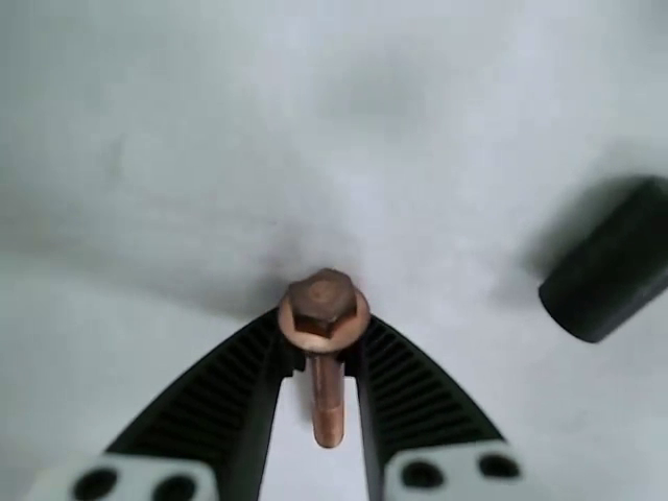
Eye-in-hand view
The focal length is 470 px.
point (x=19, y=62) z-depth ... 7.2 cm
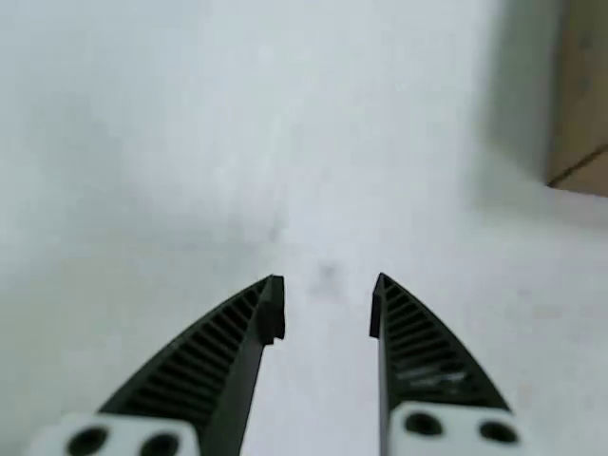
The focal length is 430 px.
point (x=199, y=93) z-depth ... 21.4 cm
